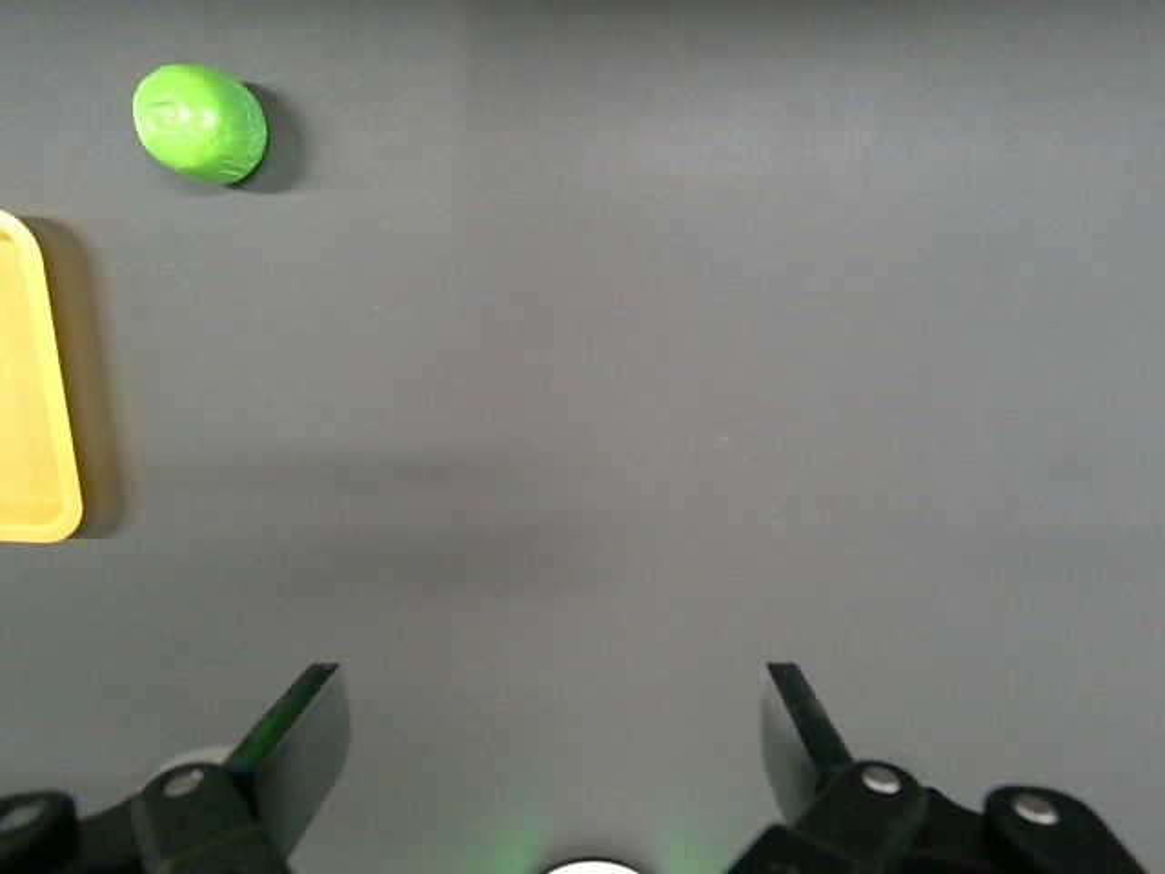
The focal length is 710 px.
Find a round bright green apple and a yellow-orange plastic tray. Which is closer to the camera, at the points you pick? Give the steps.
Round bright green apple: pixel (201, 122), depth ≈ 45.9 cm
Yellow-orange plastic tray: pixel (39, 463), depth ≈ 58.3 cm
Comparison: 45.9 < 58.3
Closer to the camera: round bright green apple
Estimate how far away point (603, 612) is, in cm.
61.3
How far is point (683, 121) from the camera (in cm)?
50.8
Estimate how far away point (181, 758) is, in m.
0.658
